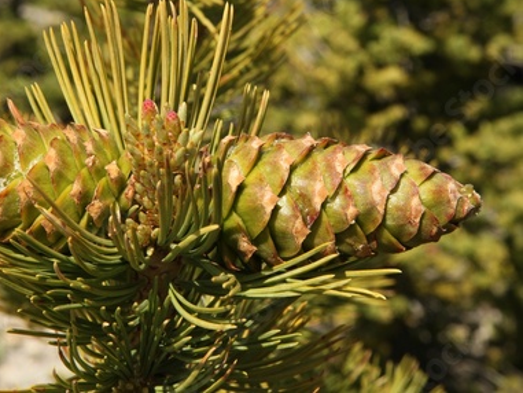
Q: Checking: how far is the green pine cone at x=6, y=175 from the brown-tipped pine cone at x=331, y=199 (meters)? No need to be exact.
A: 0.11
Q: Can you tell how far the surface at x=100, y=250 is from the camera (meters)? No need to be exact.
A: 0.38
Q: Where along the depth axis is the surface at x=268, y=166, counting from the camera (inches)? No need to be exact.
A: 15
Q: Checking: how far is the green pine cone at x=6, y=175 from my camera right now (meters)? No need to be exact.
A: 0.37
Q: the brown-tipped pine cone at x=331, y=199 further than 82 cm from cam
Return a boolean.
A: false
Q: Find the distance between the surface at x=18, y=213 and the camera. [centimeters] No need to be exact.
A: 37
